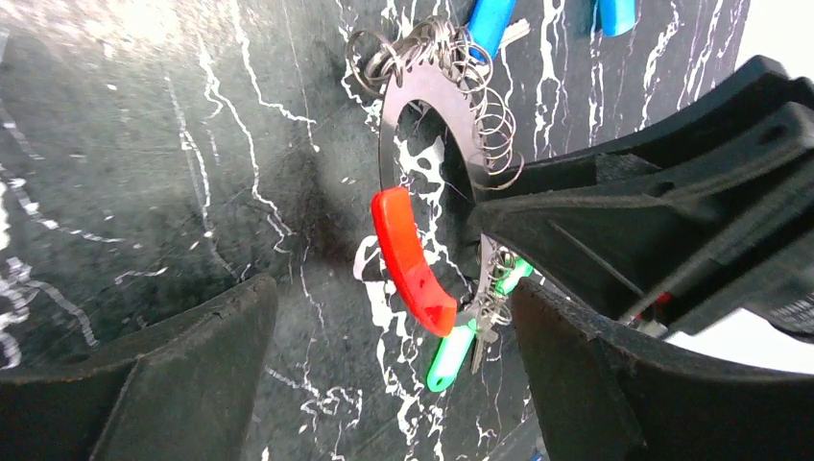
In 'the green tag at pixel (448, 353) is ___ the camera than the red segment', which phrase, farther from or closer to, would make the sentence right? farther from
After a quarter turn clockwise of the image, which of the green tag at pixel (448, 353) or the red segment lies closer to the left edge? the green tag
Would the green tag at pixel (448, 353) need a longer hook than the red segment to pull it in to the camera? yes
